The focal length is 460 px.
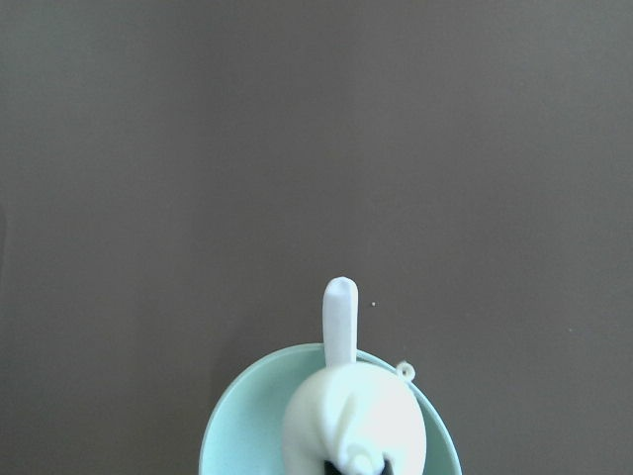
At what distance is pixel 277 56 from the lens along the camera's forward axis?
13.04 inches

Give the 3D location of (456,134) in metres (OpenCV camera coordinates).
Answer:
(0.088, -0.065, 0.290)

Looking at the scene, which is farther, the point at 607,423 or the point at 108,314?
the point at 108,314

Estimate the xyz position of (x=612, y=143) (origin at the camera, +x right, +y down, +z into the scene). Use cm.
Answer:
(17.1, -5.4, 26.5)

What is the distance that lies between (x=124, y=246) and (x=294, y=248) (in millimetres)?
134

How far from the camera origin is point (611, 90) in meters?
0.269

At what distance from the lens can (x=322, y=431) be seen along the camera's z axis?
161 mm

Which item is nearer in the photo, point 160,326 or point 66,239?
point 160,326

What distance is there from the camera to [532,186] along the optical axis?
10.76 inches

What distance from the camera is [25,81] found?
39.3 centimetres

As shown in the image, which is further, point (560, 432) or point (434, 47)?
point (434, 47)

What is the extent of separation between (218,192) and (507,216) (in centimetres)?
19.4

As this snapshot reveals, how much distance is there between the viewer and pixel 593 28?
27.7 centimetres

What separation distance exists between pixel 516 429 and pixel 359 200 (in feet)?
0.535

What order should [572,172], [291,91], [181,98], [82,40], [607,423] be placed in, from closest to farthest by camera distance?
1. [607,423]
2. [572,172]
3. [291,91]
4. [181,98]
5. [82,40]

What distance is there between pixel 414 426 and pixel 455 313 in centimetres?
11.9

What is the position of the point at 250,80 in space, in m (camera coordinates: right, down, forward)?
(-0.049, -0.114, 0.334)

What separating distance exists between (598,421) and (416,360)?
3.95 inches

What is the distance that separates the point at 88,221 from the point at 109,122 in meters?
0.080

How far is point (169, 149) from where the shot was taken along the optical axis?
13.55 inches

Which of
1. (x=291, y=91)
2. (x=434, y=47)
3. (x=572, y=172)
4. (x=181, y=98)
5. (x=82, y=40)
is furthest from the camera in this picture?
(x=82, y=40)

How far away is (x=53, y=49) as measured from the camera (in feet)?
1.278

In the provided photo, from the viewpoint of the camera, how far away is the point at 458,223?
281mm
